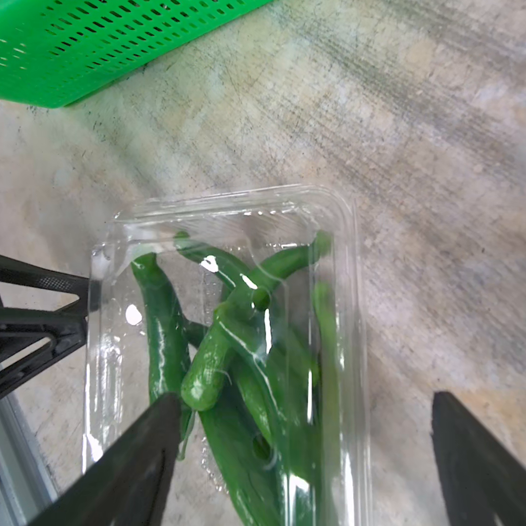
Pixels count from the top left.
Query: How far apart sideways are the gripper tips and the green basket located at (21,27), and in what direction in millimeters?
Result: Left 154 millimetres
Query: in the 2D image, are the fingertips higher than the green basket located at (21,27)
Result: No
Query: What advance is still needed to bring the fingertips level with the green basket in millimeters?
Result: 139 millimetres
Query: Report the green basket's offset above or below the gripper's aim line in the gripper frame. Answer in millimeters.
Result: Up 101 millimetres
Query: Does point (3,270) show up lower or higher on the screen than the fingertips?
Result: Higher
